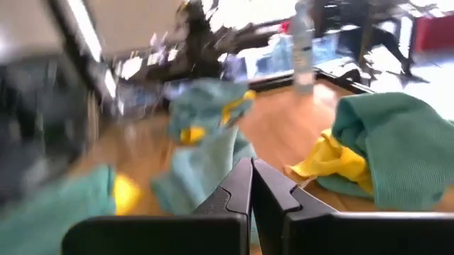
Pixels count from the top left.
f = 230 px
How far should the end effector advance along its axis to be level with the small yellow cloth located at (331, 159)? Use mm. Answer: 186 millimeters.
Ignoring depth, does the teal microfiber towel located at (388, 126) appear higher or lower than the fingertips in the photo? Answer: Higher.
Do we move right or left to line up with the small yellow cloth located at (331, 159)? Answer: Right.
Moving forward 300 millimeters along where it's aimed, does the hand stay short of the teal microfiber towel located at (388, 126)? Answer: No.
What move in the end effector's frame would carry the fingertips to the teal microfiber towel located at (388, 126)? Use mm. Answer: 193 millimeters right, 47 millimeters down, 183 millimeters forward.
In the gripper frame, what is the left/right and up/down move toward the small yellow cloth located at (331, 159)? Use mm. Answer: 128 millimeters right, 97 millimeters down.
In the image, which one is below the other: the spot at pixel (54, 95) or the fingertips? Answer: The fingertips.
